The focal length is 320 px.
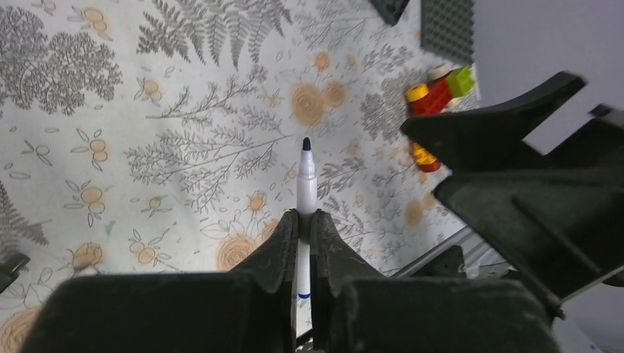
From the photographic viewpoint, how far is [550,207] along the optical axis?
0.143 meters

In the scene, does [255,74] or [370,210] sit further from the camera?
[370,210]

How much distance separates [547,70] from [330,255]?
1.952ft

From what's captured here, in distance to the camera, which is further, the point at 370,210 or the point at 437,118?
the point at 370,210

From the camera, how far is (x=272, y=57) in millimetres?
316

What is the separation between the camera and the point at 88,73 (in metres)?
0.229

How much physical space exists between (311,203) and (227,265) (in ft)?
0.605

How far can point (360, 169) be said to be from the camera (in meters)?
0.385

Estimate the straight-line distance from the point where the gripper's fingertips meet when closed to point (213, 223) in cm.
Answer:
15.9

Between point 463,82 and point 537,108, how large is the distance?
240 millimetres

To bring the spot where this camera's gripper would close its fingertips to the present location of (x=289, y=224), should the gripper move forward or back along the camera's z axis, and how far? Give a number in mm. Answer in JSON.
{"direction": "back", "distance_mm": 31}

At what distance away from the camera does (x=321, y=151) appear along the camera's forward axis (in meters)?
0.351

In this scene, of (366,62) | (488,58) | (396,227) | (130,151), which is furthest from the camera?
(488,58)

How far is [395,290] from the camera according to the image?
0.107 feet

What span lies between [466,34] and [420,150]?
24.0 centimetres

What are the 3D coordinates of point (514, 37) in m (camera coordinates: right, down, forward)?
(0.339, -0.241, 0.527)

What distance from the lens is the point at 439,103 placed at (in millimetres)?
432

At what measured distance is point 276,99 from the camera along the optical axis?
0.319m

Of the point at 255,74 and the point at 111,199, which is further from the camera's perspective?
the point at 255,74

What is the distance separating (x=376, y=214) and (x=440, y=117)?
195 mm

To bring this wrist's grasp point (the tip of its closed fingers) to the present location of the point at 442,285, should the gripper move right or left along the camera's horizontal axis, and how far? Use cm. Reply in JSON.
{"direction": "right", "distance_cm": 1.6}

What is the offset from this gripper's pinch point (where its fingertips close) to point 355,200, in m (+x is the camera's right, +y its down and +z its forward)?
(0.053, 0.006, 0.231)

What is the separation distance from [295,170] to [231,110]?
0.088 metres

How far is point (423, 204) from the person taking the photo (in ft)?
1.496

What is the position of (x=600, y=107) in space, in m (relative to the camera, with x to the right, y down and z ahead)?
(0.188, -0.048, 0.206)

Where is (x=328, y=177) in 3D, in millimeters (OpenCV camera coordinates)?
(17, -3, 357)

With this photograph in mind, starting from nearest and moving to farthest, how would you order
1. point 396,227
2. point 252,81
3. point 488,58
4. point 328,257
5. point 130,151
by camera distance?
point 328,257
point 130,151
point 252,81
point 396,227
point 488,58
